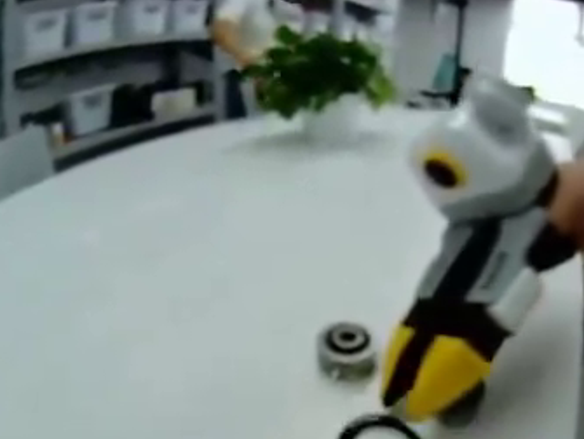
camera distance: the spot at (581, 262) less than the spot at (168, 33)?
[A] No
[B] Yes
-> B
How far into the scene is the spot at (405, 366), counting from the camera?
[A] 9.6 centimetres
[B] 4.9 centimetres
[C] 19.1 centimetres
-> C
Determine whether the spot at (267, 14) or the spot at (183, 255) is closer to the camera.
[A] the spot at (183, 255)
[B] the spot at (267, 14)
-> A
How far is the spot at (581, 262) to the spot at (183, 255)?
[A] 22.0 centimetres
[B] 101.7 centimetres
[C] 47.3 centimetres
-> C
